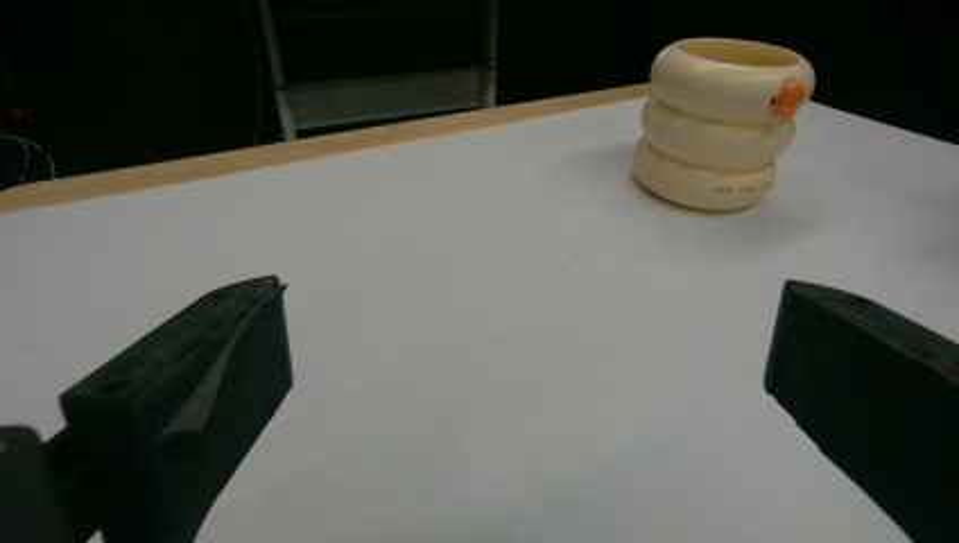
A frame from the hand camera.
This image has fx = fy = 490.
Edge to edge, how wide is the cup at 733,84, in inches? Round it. 4 inches
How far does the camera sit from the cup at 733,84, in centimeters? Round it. 30 centimeters
